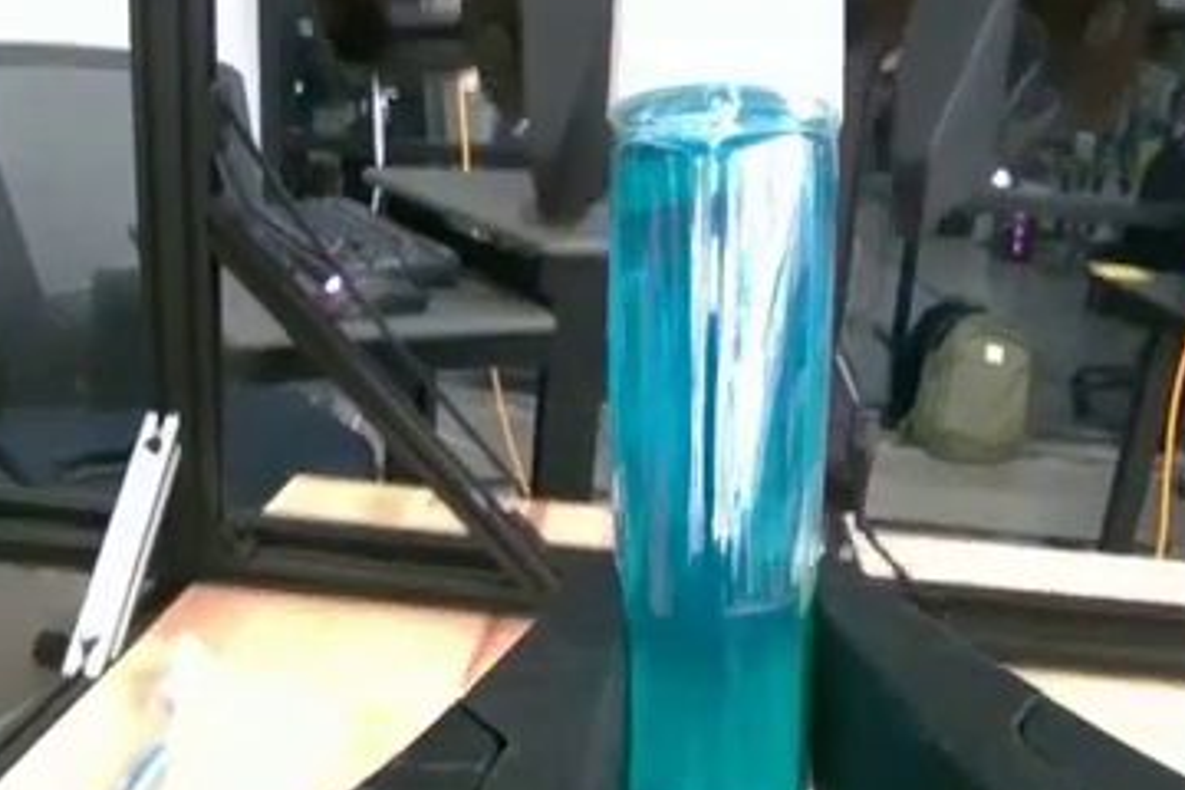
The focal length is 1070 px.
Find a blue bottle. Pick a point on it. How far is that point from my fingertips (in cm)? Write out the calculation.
Where the fingertips would meet: at (727, 602), depth ≈ 10.9 cm
Blue bottle: at (729, 41), depth ≈ 9.4 cm
Ahead = object depth − fingertip depth = 9.4 − 10.9 = -1.5 cm
Right of the fingertips ≈ -0.1 cm
Down from the fingertips ≈ -5.2 cm
Total distance = √(ahead² + right² + down²) = √((-1.5)² + (-0.1)² + (-5.2)²) = 5.4 cm
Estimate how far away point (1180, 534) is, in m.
3.158
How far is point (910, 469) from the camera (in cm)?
341.6
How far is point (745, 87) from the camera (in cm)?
9.4
